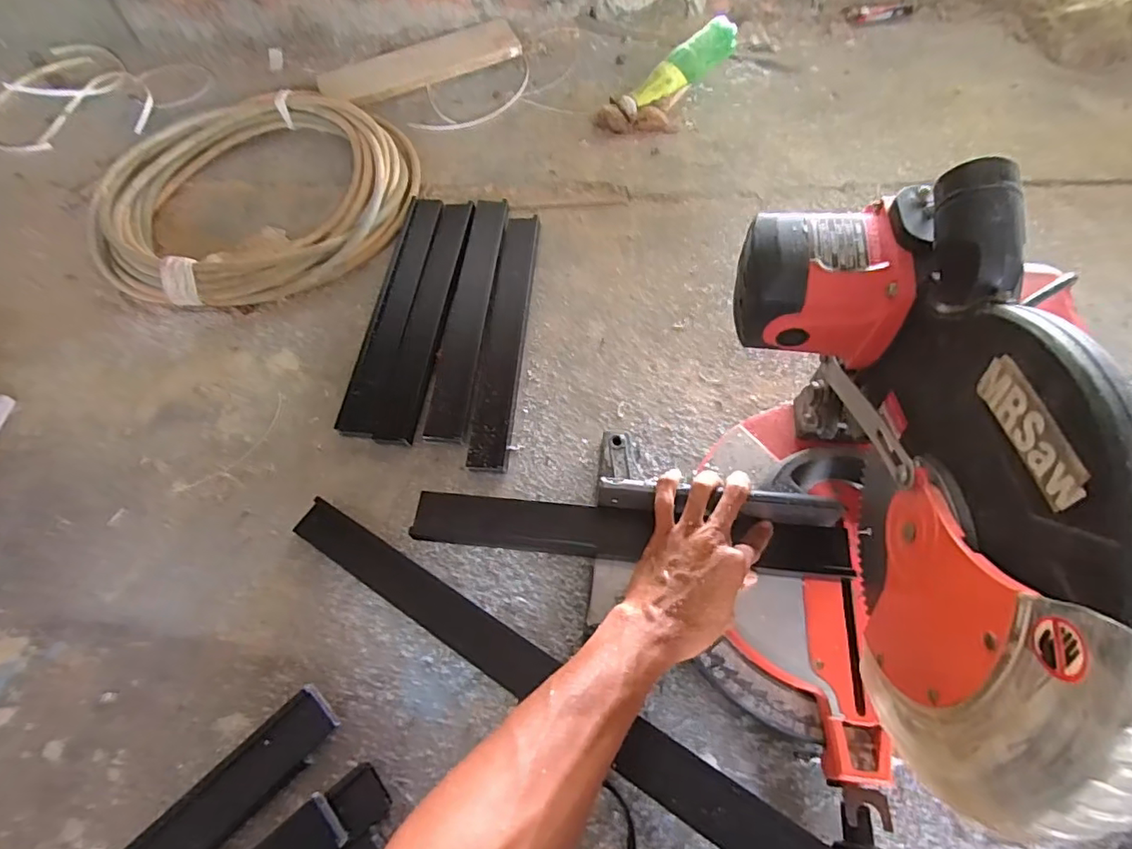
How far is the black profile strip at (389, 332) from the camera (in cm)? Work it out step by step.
Endpoints: (430, 199), (352, 435)
True size ≈ 33.1 cm
Size in pixels = √((430 - 352)² + (435 - 199)²) = 249 px
Focal length ≈ 550 px
Depth = focal length × true size / size in pixels = 550 × 33.1 / 249 = 73.1 cm
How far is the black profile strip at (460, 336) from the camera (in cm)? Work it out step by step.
Endpoints: (490, 201), (442, 441)
True size ≈ 32.0 cm
Size in pixels = √((490 - 442)² + (441 - 201)²) = 245 px
Depth = focal length × true size / size in pixels = 550 × 32.0 / 245 = 71.8 cm
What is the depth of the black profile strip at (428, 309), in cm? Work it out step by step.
Endpoints: (457, 204), (390, 442)
True size ≈ 32.2 cm
Size in pixels = √((457 - 390)² + (442 - 204)²) = 247 px
Depth = focal length × true size / size in pixels = 550 × 32.2 / 247 = 71.7 cm
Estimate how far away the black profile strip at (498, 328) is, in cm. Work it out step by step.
Endpoints: (522, 217), (484, 470)
True size ≈ 32.9 cm
Size in pixels = √((522 - 484)² + (470 - 217)²) = 256 px
Depth = focal length × true size / size in pixels = 550 × 32.9 / 256 = 70.7 cm
